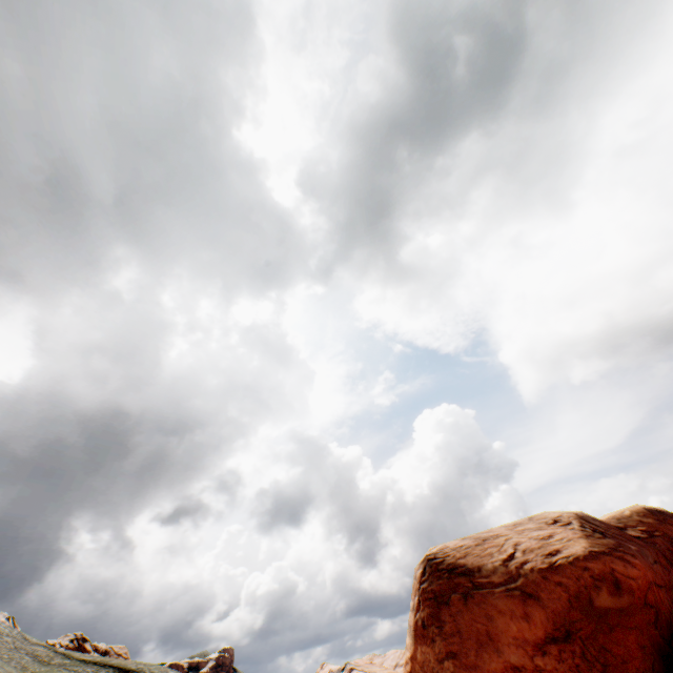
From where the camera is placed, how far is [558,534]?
53.5ft

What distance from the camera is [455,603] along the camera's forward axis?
47.5 ft

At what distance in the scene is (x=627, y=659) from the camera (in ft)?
40.3

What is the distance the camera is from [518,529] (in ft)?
60.2

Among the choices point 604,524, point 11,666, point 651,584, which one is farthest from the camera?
point 11,666

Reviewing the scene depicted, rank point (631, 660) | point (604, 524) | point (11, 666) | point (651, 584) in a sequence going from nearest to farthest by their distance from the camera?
point (631, 660), point (651, 584), point (604, 524), point (11, 666)

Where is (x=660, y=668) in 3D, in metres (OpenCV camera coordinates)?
(12.21, 12.49, 12.66)

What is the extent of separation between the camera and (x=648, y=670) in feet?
40.4

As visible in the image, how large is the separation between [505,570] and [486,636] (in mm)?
2626

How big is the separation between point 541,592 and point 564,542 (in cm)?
318

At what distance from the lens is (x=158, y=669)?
4506 cm

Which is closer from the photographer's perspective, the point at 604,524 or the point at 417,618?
the point at 417,618

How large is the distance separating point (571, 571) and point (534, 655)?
336 centimetres

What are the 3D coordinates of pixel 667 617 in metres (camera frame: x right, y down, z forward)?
(13.57, 11.54, 13.80)

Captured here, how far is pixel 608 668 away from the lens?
12.3 m

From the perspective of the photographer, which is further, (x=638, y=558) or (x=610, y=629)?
(x=638, y=558)

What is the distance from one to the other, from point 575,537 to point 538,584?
3.53 meters

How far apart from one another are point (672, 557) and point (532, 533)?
7.45m

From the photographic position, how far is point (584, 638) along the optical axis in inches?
504

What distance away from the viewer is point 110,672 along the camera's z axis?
41188 mm

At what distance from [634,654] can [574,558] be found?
308cm

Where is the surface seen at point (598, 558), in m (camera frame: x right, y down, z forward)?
(10.63, 9.01, 13.63)

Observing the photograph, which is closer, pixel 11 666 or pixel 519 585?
pixel 519 585
